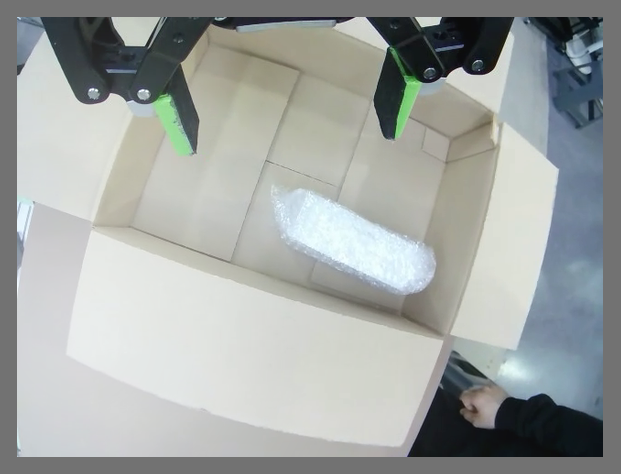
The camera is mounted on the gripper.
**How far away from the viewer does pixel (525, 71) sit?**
1.519 metres

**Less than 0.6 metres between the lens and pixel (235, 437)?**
Yes

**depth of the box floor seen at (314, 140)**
0.380 metres

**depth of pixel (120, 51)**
0.084 metres

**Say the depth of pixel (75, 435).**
0.320 metres

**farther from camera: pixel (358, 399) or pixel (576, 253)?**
Pixel (576, 253)

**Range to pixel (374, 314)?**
0.334 metres

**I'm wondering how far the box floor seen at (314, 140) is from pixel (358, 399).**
0.284 metres

